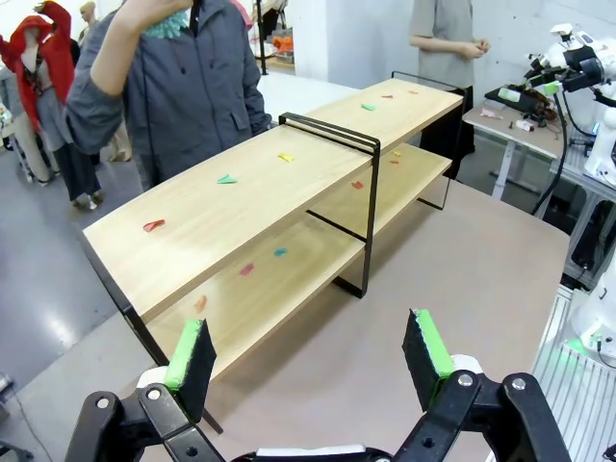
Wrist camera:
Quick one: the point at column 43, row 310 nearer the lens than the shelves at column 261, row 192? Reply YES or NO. NO
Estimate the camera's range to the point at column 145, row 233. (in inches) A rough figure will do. 16
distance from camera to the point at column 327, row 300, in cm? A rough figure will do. 74
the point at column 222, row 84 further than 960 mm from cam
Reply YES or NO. NO
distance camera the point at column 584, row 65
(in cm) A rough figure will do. 51
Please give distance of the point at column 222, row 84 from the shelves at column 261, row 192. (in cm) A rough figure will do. 44
